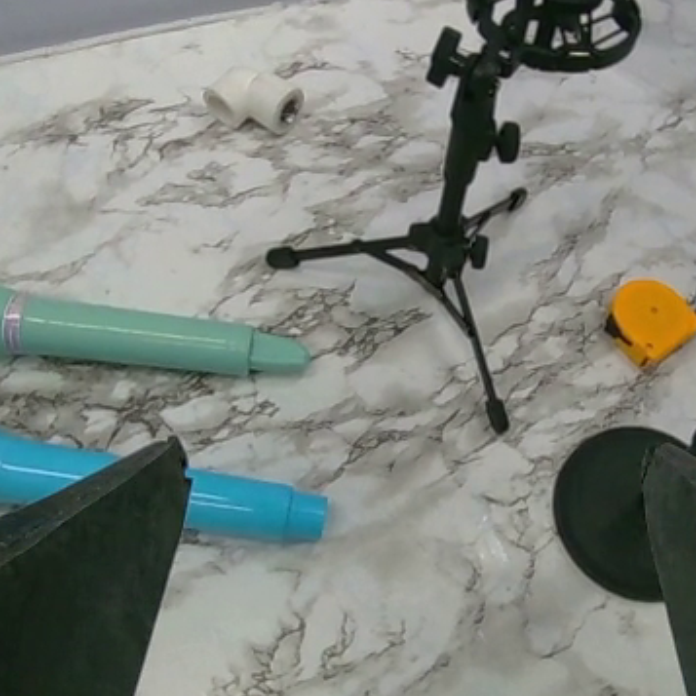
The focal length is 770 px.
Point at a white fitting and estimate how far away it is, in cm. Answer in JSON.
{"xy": [252, 98], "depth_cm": 55.7}
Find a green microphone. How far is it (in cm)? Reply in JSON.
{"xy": [90, 326], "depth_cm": 45.0}
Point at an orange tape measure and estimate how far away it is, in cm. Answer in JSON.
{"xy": [657, 314], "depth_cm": 52.9}
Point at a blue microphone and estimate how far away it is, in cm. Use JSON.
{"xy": [0, 464], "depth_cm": 39.7}
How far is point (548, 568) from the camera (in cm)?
45.3
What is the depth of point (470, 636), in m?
0.429
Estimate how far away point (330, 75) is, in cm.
62.3
